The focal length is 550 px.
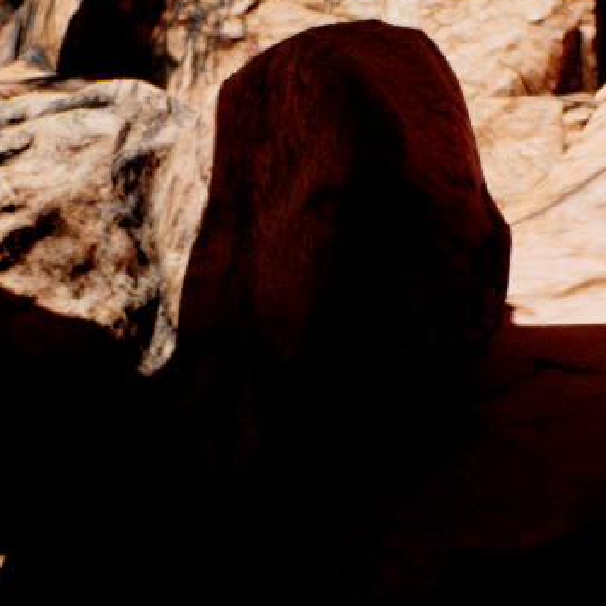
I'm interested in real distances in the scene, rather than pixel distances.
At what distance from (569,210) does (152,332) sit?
7261mm

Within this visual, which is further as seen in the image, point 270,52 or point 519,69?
point 519,69

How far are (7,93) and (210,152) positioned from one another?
11.3 meters

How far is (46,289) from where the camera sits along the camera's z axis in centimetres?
558

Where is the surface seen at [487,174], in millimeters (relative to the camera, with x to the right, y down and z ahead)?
(3905, -2671, 12115)

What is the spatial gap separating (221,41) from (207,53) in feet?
1.63

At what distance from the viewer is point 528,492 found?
12.1 ft

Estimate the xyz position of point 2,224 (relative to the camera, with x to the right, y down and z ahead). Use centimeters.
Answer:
(-310, -79, 564)

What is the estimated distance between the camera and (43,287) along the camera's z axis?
5.57 metres

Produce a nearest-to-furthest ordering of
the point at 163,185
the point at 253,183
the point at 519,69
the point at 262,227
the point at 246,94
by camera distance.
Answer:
the point at 262,227 → the point at 253,183 → the point at 246,94 → the point at 163,185 → the point at 519,69

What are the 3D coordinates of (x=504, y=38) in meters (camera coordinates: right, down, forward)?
(5.07, -6.62, 14.77)

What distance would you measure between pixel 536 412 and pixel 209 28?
15.0 m

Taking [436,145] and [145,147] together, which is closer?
[436,145]

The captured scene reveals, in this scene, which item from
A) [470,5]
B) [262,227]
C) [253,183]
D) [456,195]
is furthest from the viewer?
[470,5]

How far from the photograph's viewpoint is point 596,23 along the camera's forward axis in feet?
52.4

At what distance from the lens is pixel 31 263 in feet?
18.6

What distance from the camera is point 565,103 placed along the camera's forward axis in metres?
13.9

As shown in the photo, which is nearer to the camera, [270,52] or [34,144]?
[270,52]

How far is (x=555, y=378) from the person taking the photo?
498 cm

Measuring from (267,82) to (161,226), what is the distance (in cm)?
225

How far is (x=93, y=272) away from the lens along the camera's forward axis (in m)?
6.07

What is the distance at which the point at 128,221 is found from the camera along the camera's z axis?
257 inches

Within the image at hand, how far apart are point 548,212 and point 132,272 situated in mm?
7427
